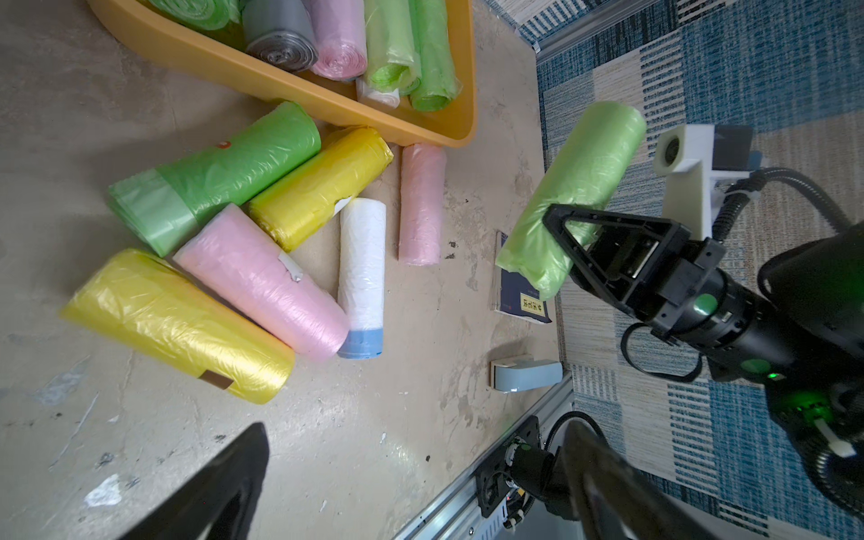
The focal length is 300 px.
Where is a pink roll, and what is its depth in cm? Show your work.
Location: (232, 255)
Endpoints: (202, 230), (333, 354)
Size in the image = sqrt((333 - 202)^2 + (354 - 230)^2) = 180 px
Actual size: about 12.7 cm
Depth = focal length * actual size / size in the image = 300 * 12.7 / 180 = 21.2 cm
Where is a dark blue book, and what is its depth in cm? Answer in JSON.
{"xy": [517, 300], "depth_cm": 53.3}
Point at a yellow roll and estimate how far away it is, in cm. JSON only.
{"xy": [136, 302], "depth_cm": 17.3}
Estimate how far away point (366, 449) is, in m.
0.323
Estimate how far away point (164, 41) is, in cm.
17.5
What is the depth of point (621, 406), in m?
0.657
